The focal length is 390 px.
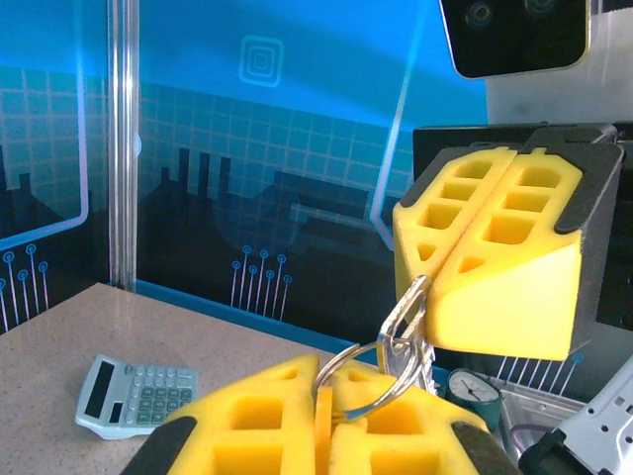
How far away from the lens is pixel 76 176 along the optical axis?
674 mm

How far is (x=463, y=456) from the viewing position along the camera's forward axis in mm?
54

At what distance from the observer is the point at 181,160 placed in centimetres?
73.6

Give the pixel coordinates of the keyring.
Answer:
(323,411)

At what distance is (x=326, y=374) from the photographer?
3.10 inches

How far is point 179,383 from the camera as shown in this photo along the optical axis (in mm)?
551

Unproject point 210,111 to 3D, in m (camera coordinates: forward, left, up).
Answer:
(0.693, 0.192, 0.226)

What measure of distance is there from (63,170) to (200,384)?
0.42 meters

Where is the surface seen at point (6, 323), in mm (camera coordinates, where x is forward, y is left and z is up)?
(611, 497, -138)

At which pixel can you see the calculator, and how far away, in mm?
(134, 397), 505 mm

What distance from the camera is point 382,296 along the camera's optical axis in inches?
28.38

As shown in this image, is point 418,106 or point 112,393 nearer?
point 112,393

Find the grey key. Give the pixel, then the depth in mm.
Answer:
(407, 322), 90 mm

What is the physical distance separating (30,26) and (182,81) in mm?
222

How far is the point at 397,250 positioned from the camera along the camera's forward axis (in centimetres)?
11.1

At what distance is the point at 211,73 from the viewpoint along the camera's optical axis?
0.67 metres

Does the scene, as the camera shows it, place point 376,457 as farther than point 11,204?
No

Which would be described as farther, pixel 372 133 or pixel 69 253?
pixel 69 253

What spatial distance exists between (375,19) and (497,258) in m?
0.60

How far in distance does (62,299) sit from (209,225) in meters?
0.30
